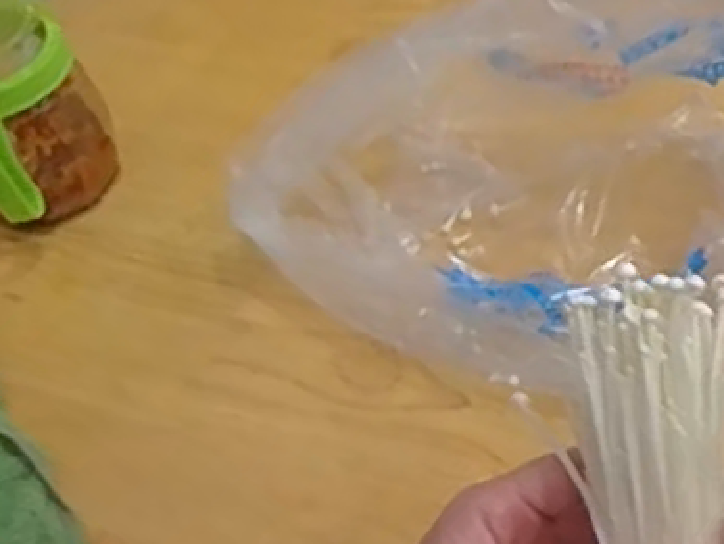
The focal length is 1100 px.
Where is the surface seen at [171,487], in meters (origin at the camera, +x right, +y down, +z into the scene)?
(-0.082, 0.095, 0.496)

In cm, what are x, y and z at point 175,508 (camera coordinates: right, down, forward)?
(-7.9, 10.3, 48.7)

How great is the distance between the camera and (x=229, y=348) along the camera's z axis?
554mm

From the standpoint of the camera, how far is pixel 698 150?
52.8cm

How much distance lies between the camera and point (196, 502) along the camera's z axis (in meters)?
0.487

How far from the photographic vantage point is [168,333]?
56.7 cm

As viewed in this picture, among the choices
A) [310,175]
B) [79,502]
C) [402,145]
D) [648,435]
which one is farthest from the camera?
[402,145]

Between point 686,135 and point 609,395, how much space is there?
25.8cm

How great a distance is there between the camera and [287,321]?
557 millimetres

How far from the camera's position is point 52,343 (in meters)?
0.584

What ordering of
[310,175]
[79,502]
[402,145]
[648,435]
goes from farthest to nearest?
[402,145] → [310,175] → [79,502] → [648,435]

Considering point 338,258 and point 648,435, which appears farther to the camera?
point 338,258

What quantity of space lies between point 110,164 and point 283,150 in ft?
0.425

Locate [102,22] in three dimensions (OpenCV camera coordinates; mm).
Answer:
(-165, -162, 775)

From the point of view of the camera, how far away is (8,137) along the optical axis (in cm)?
58.3

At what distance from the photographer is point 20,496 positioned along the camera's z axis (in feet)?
1.660

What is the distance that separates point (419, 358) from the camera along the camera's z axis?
51.9cm

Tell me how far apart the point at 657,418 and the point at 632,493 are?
2.3cm

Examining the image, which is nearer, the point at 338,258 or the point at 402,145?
the point at 338,258

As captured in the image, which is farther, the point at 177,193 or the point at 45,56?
the point at 177,193

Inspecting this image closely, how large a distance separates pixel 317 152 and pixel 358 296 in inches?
2.90

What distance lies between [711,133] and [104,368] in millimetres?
320

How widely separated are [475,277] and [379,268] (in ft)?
0.163
